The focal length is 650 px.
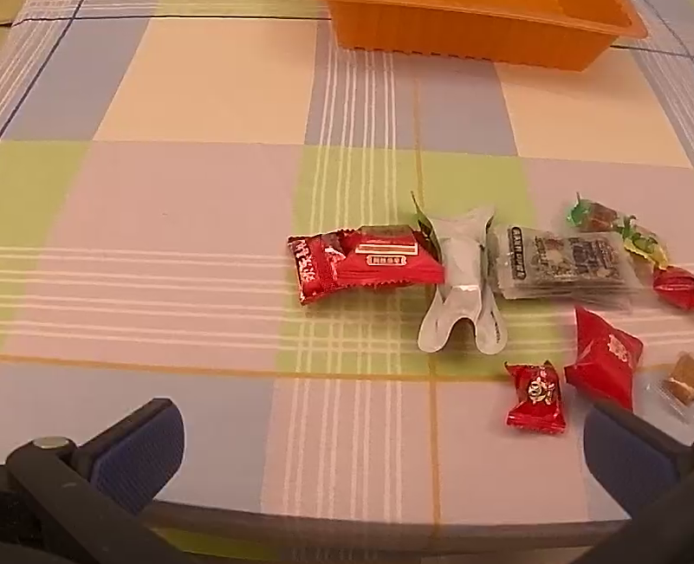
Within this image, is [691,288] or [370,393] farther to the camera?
[691,288]

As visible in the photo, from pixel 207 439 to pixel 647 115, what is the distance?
1.394ft

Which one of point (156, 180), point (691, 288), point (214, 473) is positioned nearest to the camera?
point (214, 473)

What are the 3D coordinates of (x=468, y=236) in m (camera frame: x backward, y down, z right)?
(-0.354, -0.025, 0.067)

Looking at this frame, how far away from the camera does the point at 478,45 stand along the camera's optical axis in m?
0.493

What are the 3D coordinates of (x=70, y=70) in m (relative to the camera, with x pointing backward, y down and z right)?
(-0.471, -0.167, -0.225)

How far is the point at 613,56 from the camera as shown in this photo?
0.544 m

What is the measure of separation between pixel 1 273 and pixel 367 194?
0.753 ft

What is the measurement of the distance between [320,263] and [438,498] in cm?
13.7

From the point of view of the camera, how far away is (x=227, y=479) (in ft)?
0.922

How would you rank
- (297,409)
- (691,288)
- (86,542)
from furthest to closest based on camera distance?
(691,288) → (297,409) → (86,542)

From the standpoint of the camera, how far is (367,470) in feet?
0.947

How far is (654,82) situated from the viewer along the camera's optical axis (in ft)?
1.711

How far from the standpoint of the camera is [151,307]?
0.337m

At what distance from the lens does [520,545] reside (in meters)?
0.276

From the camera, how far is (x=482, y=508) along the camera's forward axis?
278mm

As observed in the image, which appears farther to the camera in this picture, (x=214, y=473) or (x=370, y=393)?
(x=370, y=393)

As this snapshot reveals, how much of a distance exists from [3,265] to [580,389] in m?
0.329

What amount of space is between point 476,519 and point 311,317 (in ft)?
0.441

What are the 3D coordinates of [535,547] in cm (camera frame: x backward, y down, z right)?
(-27.7, 12.6, 8.6)

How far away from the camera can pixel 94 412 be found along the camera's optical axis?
296 mm

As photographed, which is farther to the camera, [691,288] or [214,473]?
[691,288]

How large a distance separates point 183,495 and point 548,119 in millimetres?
372
